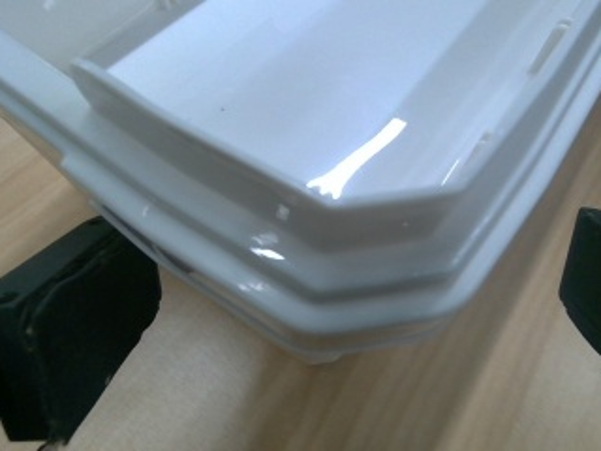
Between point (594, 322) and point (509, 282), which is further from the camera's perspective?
point (509, 282)

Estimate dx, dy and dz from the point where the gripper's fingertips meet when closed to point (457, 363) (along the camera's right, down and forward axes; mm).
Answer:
(47, 52, 56)

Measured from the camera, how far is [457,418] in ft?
0.520

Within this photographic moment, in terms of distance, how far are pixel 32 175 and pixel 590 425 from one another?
0.276 m

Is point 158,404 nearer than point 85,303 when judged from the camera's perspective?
No

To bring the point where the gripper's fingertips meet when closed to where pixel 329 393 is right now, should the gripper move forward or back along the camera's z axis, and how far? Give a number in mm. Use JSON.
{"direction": "forward", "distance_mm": 52}

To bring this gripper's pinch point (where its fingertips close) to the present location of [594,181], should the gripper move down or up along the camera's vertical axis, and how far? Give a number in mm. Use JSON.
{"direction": "up", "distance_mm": 30}

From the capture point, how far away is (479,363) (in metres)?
0.167

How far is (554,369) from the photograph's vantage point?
166 millimetres

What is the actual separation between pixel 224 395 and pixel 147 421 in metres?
0.030

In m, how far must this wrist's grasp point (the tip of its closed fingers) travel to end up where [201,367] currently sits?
0.097

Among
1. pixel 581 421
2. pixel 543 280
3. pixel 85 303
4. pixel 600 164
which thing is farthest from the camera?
pixel 600 164

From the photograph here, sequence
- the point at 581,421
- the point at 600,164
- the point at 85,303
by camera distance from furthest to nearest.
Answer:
the point at 600,164
the point at 581,421
the point at 85,303

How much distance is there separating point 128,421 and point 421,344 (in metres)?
0.120

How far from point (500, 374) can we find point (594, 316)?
0.109 metres

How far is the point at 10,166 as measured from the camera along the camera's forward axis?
0.211m

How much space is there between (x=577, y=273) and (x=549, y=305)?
0.401 feet

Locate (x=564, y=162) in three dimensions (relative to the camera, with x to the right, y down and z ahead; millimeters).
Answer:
(143, -34, 209)

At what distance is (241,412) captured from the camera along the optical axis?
16.1 centimetres

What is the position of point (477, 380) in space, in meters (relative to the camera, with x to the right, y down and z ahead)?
(0.074, 0.065, 0.164)

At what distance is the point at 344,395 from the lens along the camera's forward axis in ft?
0.535

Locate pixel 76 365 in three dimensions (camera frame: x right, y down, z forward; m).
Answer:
(-0.034, 0.022, 0.065)

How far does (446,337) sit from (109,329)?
14.2cm

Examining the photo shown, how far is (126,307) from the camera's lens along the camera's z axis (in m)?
0.077

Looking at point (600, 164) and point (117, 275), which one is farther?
point (600, 164)

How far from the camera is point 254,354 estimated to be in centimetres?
17.0

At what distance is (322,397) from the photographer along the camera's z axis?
0.534ft
